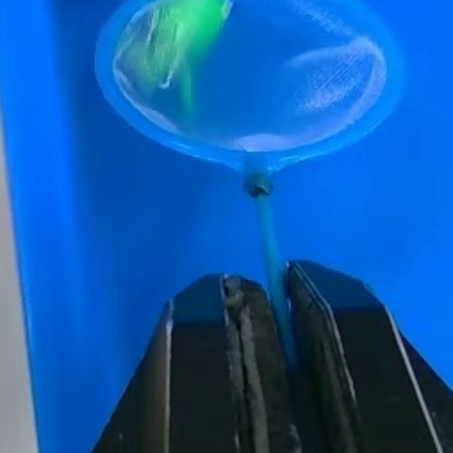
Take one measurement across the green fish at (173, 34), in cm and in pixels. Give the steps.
Actual span ≈ 1.6 cm
Endpoints: (146, 24), (209, 48)
Span in pixels = √((209 - 146)² + (48 - 24)²) = 67 px
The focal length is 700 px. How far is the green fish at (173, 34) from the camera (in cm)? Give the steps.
Depth = focal length · actual span / span in pixels = 700 · 1.6 / 67 = 16.7 cm
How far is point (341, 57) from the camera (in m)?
0.172
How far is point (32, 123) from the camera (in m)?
0.131
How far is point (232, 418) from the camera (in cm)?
6.3
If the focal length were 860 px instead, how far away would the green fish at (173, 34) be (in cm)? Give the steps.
Depth = focal length · actual span / span in pixels = 860 · 1.6 / 67 = 20.5 cm
